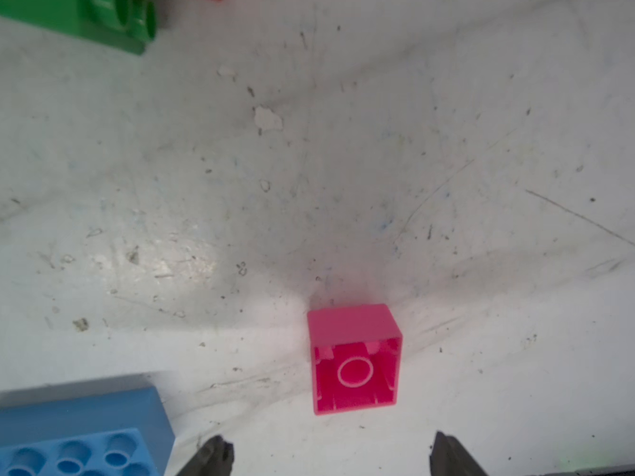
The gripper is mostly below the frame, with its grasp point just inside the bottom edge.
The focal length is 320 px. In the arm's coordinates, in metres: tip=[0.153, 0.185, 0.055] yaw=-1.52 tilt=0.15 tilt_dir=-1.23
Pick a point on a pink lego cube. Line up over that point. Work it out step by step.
Pink lego cube: at (353, 361)
Going straight down, the gripper lands at: (327, 399)
Offset right in the picture ≈ 0.010 m
Offset up in the picture ≈ 0.011 m
Picture right, in the arm's axes = (cos(yaw), sin(yaw)) = (cos(-1.52), sin(-1.52)) = (0.051, -0.999)
Picture up, in the arm's axes = (-sin(yaw), cos(yaw)) = (0.999, 0.051)
Move = offset right * picture right + offset up * picture up = 0.010 * (0.051, -0.999) + 0.011 * (0.999, 0.051) = (0.011, -0.009) m
New position = tip + move = (0.153, 0.185) + (0.011, -0.009) = (0.164, 0.176) m
Distance to move = sqrt(0.011^2 + (-0.009)^2) = 0.014 m
Lined up before the move (within 0.02 m)? 0.014 < 0.02, so yes
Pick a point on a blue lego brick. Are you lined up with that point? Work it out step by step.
Blue lego brick: at (63, 439)
Going straight down, the gripper lands at: (327, 399)
Offset right in the picture ≈ -0.095 m
Offset up in the picture ≈ -0.013 m
Picture right, in the arm's axes = (cos(yaw), sin(yaw)) = (cos(-1.52), sin(-1.52)) = (0.051, -0.999)
Picture up, in the arm's axes = (-sin(yaw), cos(yaw)) = (0.999, 0.051)
Move = offset right * picture right + offset up * picture up = -0.095 * (0.051, -0.999) + (-0.013) * (0.999, 0.051) = (-0.018, 0.094) m
New position = tip + move = (0.153, 0.185) + (-0.018, 0.094) = (0.135, 0.279) m
Distance to move = sqrt((-0.018)^2 + 0.094^2) = 0.096 m
Lined up (within 0.02 m)? 0.096 >= 0.02, so no
